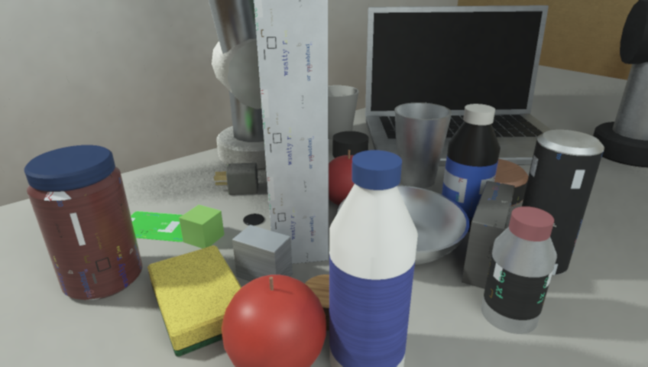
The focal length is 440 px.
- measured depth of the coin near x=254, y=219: 524 millimeters.
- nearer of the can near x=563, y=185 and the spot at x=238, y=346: The spot at x=238, y=346.
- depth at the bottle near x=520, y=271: 340 millimeters.
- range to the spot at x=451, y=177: 486 millimeters.
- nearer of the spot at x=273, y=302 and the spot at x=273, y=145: The spot at x=273, y=302.
